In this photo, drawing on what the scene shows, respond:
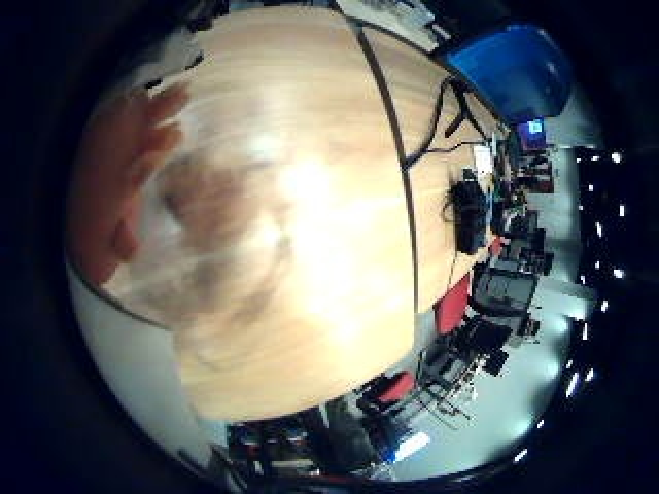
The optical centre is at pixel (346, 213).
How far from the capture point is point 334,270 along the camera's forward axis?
16.7cm

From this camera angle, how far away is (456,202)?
331 mm

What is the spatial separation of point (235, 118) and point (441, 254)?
0.443 metres

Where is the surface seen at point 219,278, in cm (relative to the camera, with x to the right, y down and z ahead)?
(-12.0, 5.1, 11.7)

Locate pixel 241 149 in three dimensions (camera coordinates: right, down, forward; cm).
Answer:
(-9.5, -7.0, 11.6)

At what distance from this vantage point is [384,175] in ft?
0.604

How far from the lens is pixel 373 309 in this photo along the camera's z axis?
19.8 cm

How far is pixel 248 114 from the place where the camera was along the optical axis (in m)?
0.113

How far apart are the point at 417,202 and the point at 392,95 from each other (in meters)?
0.218

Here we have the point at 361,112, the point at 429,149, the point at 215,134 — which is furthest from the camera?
the point at 429,149

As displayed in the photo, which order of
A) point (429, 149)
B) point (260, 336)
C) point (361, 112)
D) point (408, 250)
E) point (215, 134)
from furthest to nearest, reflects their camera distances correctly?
point (429, 149), point (408, 250), point (361, 112), point (260, 336), point (215, 134)

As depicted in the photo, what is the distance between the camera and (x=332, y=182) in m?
0.157

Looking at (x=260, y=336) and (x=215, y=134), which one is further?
(x=260, y=336)

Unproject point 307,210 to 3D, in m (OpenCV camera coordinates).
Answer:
(-0.036, -0.014, 0.149)

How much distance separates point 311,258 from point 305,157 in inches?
4.01

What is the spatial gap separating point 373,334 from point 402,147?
1.064 ft

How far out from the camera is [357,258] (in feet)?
0.585

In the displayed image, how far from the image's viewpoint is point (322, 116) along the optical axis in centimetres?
14.4

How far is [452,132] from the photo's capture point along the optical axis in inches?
12.05

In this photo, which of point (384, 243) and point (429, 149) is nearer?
point (384, 243)

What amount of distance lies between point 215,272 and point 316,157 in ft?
0.494

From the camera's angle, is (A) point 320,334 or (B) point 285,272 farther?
(A) point 320,334

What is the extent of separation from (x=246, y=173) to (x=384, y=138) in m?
0.165
